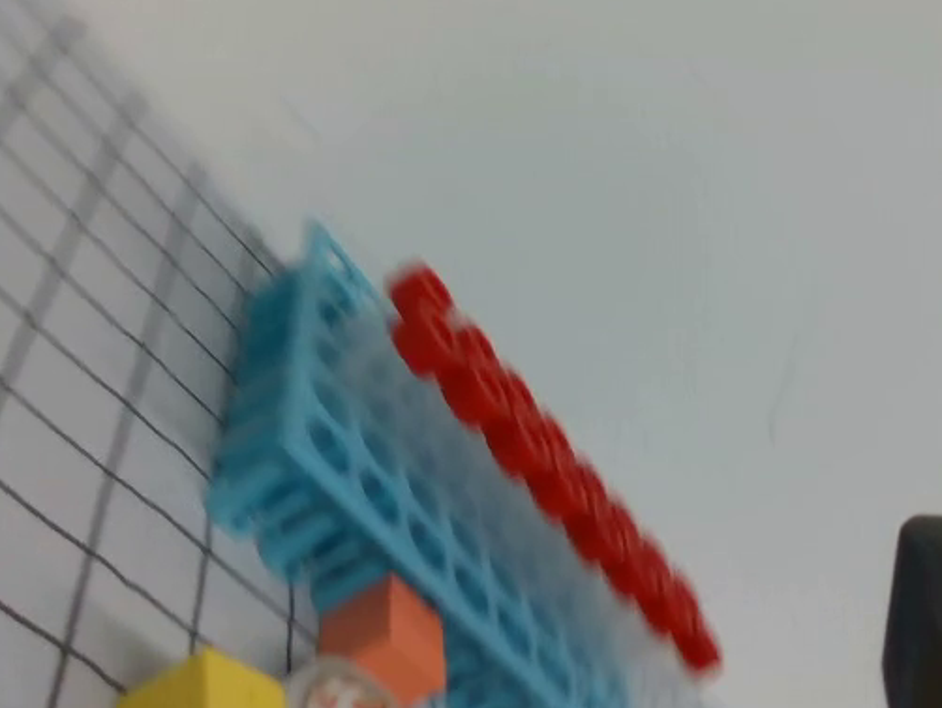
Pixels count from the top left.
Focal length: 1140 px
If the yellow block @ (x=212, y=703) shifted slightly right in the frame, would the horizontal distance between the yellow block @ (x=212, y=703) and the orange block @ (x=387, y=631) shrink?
yes
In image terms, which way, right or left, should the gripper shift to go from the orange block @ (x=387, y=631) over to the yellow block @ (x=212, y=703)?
left
